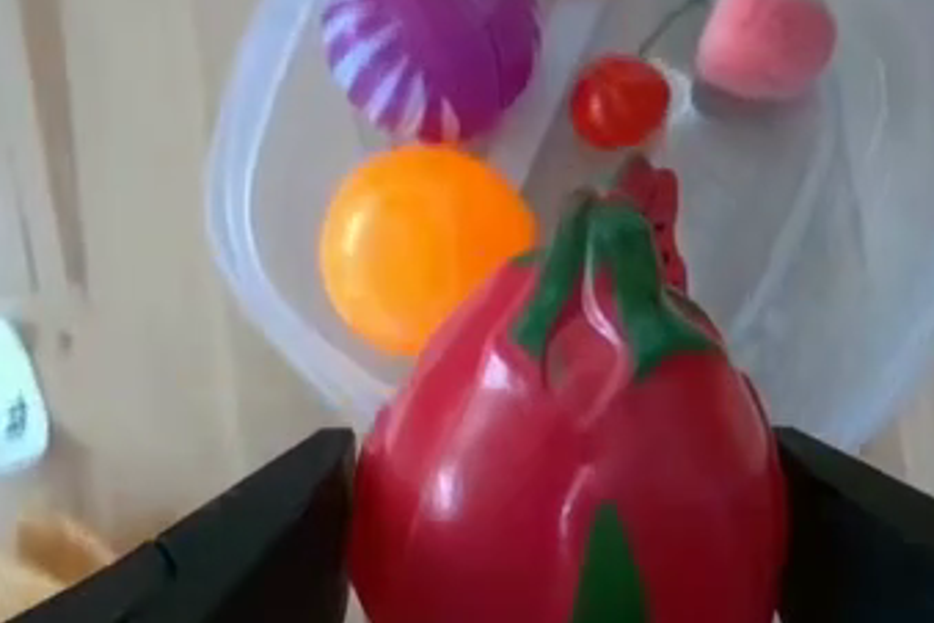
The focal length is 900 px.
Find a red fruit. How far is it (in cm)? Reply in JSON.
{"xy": [624, 92], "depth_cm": 21.6}
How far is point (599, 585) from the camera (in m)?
0.075
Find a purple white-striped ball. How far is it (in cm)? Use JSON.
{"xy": [433, 9], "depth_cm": 20.2}
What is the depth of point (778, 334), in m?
0.225
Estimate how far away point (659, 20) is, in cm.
23.5
